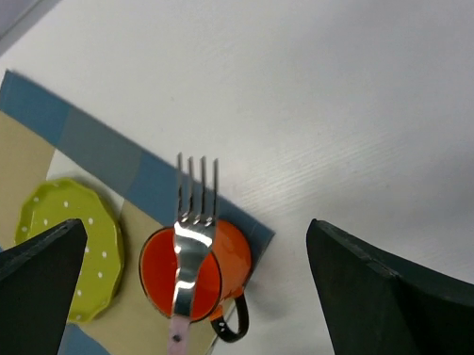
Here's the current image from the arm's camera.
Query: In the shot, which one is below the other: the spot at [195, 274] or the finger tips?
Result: the spot at [195, 274]
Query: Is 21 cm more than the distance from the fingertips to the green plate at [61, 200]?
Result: no
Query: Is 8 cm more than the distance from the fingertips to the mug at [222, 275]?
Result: no
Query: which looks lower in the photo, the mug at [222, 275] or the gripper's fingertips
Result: the mug at [222, 275]
